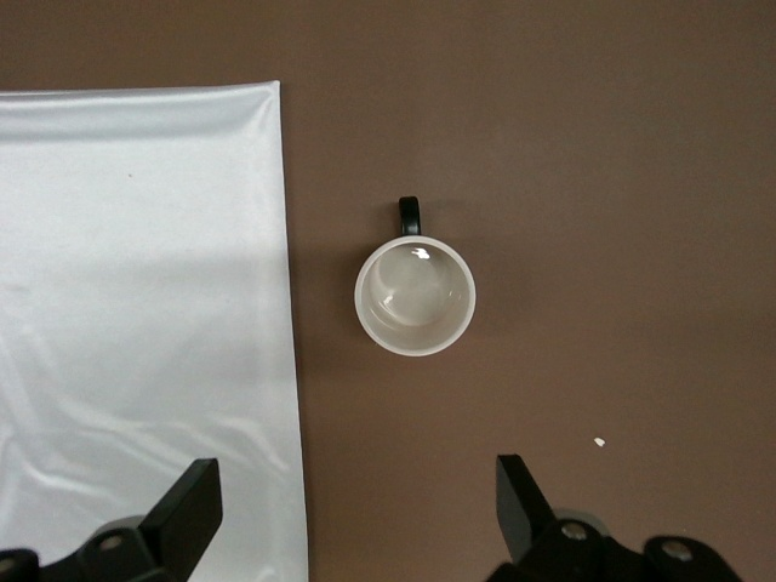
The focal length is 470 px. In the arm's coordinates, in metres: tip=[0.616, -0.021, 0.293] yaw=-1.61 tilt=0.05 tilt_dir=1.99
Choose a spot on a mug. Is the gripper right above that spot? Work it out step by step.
Mug: pixel (416, 297)
Spot straight below the gripper: (391, 312)
Offset right in the picture ≈ 0.024 m
Offset up in the picture ≈ 0.014 m
Picture right, in the arm's axes = (cos(yaw), sin(yaw)) = (cos(-1.61), sin(-1.61)) = (-0.039, -0.999)
Picture up, in the arm's axes = (-sin(yaw), cos(yaw)) = (0.999, -0.039)
Move = offset right × picture right + offset up × picture up = 0.024 × (-0.039, -0.999) + 0.014 × (0.999, -0.039) = (0.013, -0.025) m
Target = tip + move = (0.616, -0.021) + (0.013, -0.025) = (0.629, -0.046) m
Length of the move = √(0.013² + (-0.025)²) = 0.028 m
Lined up (within 0.02 m)? 0.028 ≥ 0.02, so no
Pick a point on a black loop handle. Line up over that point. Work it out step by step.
Black loop handle: pixel (408, 205)
Spot straight below the gripper: (391, 312)
Offset right in the picture ≈ 0.017 m
Offset up in the picture ≈ 0.101 m
Picture right, in the arm's axes = (cos(yaw), sin(yaw)) = (cos(-1.61), sin(-1.61)) = (-0.039, -0.999)
Picture up, in the arm's axes = (-sin(yaw), cos(yaw)) = (0.999, -0.039)
Move = offset right × picture right + offset up × picture up = 0.017 × (-0.039, -0.999) + 0.101 × (0.999, -0.039) = (0.100, -0.021) m
Target = tip + move = (0.616, -0.021) + (0.100, -0.021) = (0.716, -0.042) m
Length of the move = √(0.100² + (-0.021)²) = 0.102 m
Already lined up (within 0.02 m)? 0.102 ≥ 0.02, so no
